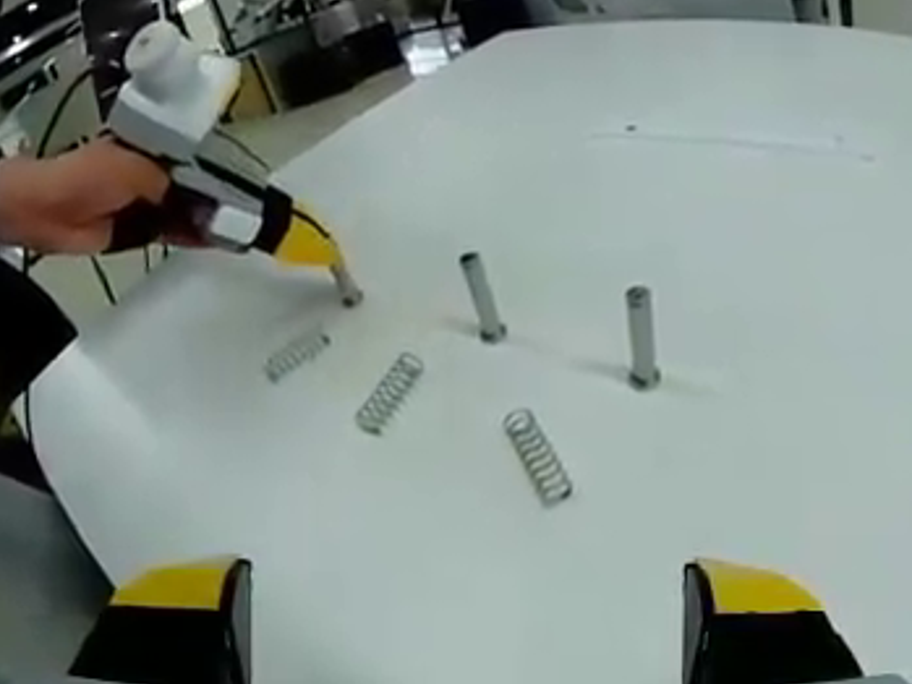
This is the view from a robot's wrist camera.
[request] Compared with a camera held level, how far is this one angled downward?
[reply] 39°
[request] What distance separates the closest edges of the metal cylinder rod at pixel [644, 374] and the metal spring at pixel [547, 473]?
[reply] 5.3 cm
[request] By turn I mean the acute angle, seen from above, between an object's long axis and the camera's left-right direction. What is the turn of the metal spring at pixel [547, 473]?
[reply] 73°
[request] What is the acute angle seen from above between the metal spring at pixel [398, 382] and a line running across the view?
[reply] 61°
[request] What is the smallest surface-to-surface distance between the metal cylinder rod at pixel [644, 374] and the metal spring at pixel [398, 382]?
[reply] 12.8 cm
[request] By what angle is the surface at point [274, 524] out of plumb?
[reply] 90°
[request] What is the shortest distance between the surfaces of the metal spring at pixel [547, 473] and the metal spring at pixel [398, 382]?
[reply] 7.0 cm
